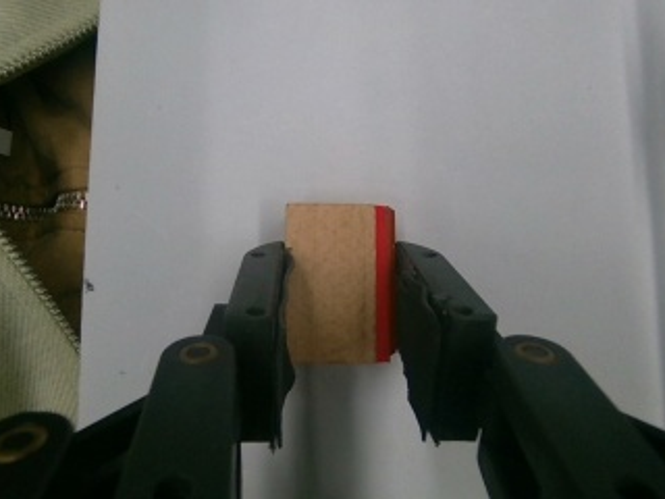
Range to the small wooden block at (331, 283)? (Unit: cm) 8.8
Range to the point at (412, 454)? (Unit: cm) 11.6
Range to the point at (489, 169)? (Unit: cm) 12.1
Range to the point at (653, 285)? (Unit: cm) 12.1
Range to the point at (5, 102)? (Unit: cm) 14.6
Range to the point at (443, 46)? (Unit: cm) 12.3
